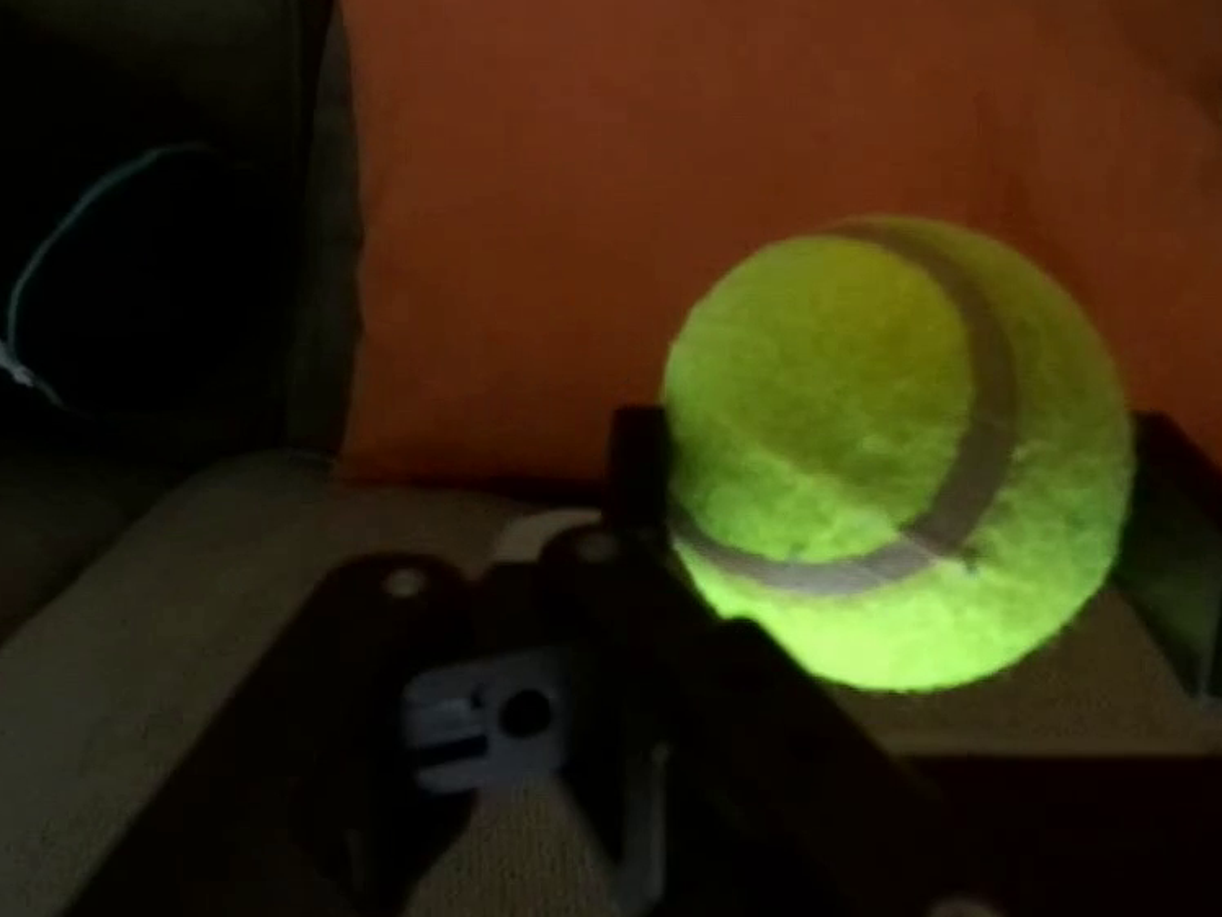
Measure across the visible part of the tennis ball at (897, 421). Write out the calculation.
Real size ≈ 6.1 cm
Edge pixels: (885, 218), (915, 692)
Apparent size = √((915 - 885)² + (692 - 218)²) = 475 px
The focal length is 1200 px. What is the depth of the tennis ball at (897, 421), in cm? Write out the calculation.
Depth = focal length × real size / apparent size = 1200 × 6.1 / 475 = 15.4 cm
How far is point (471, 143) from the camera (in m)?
0.485
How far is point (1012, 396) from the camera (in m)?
0.146
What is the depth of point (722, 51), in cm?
42.9
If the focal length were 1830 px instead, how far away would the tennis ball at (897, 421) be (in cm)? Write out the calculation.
Depth = focal length × real size / apparent size = 1830 × 6.1 / 475 = 23.5 cm
